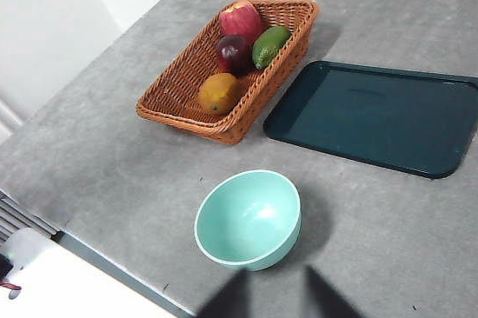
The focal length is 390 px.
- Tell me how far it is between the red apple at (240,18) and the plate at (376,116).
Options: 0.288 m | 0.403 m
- 0.288 m
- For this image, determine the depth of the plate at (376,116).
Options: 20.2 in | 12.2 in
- 20.2 in
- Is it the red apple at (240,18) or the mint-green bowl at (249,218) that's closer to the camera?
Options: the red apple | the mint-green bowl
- the mint-green bowl
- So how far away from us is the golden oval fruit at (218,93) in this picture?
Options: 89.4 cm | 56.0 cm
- 56.0 cm
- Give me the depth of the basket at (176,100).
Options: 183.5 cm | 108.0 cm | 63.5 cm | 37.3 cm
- 63.5 cm
